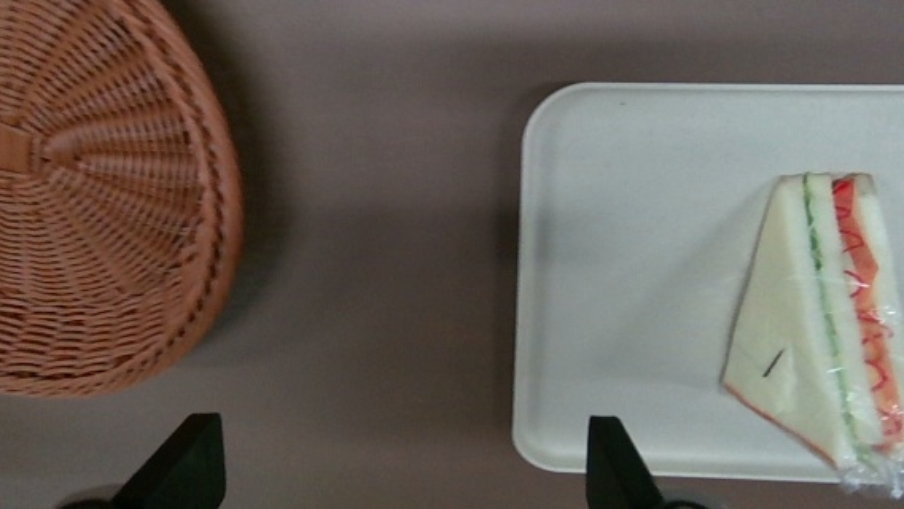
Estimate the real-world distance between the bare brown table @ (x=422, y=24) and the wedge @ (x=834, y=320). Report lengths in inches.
About 10.0 inches.

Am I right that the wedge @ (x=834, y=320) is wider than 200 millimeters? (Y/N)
N.

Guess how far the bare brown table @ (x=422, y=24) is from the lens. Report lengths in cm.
About 31.9 centimeters.

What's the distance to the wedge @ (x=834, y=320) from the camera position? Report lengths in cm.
About 30.4 centimeters.

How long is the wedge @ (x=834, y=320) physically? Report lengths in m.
About 0.145 meters.

